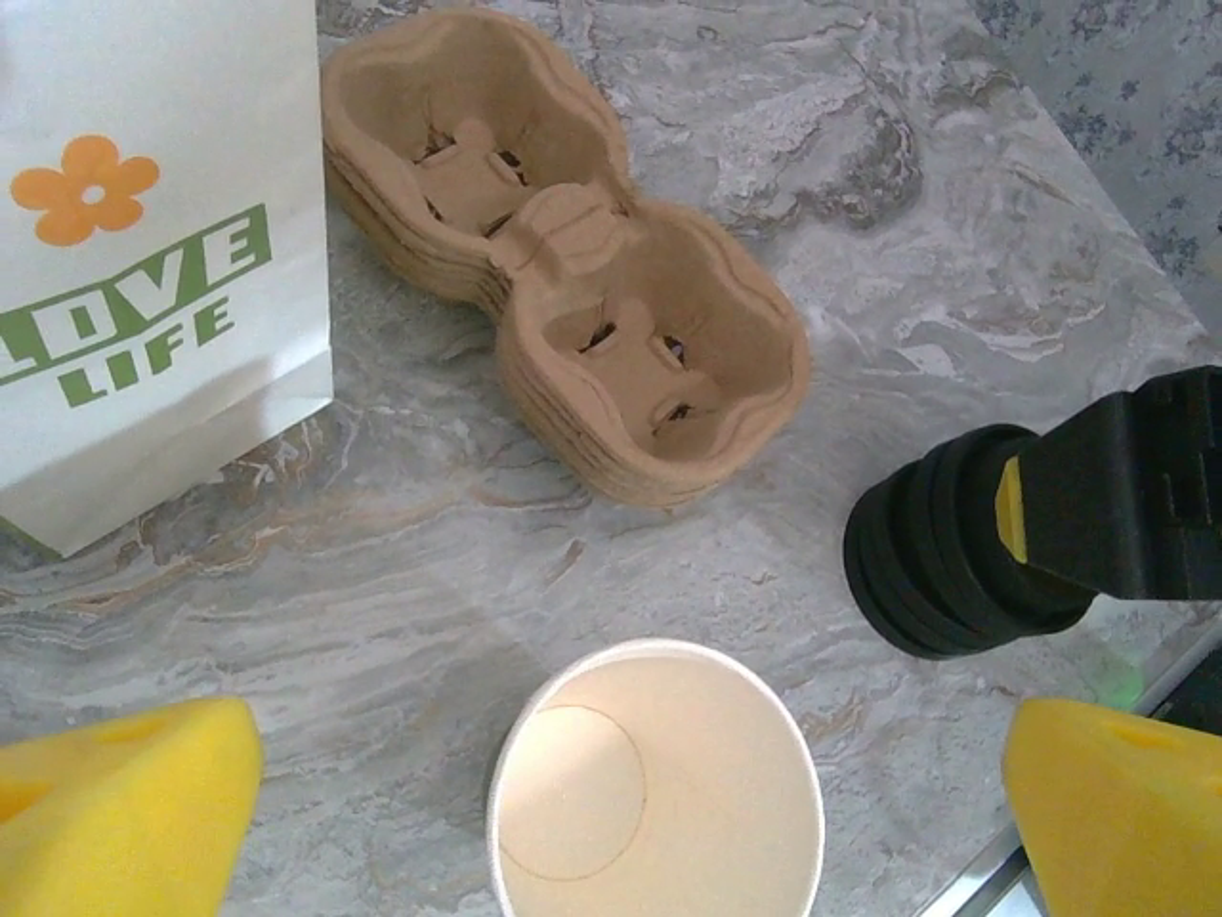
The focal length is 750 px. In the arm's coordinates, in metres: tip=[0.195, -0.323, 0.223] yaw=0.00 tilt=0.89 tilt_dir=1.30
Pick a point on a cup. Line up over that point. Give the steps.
Cup: at (655, 784)
Spot straight below the gripper: (498, 756)
Offset right in the picture ≈ 0.073 m
Offset up in the picture ≈ -0.007 m
Picture right, in the arm's axes = (cos(yaw), sin(yaw)) = (cos(0.00), sin(0.00)) = (1.000, 0.000)
Picture up, in the arm's axes = (-sin(yaw), cos(yaw)) = (0.000, 1.000)
Move = offset right * picture right + offset up * picture up = 0.073 * (1.000, 0.000) + (-0.007) * (0.000, 1.000) = (0.073, -0.007) m
Target = tip + move = (0.195, -0.323) + (0.073, -0.007) = (0.268, -0.330) m
Distance to move = sqrt(0.073^2 + (-0.007)^2) = 0.073 m
Already lined up (within 0.02 m)? 0.073 >= 0.02, so no
